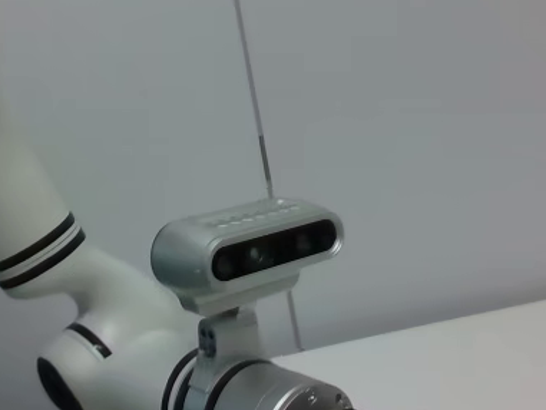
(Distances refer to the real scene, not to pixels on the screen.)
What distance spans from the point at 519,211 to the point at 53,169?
1.521ft

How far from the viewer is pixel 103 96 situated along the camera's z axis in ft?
2.692

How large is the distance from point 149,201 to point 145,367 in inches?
14.20

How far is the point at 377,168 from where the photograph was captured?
0.867m

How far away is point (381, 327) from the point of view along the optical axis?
0.897m

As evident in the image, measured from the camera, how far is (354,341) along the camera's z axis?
2.871 ft

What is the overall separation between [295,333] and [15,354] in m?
0.278

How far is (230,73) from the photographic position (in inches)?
32.73

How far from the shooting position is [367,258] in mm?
882

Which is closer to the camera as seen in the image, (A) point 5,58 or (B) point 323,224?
(B) point 323,224

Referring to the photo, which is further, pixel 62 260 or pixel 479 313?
pixel 479 313

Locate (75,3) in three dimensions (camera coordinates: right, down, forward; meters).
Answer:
(-0.186, -0.190, 0.802)

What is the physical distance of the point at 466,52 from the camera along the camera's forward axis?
85.6 cm

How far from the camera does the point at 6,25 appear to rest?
2.617ft

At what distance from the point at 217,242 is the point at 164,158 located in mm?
427

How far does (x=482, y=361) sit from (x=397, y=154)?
216mm

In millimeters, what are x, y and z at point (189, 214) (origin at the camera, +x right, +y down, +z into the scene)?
(-82, 9, 850)

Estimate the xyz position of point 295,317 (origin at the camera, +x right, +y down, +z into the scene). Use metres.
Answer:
(0.023, 0.114, 0.887)

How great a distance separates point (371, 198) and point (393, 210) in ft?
0.082

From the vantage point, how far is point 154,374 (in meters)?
0.493

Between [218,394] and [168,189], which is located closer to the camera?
[218,394]
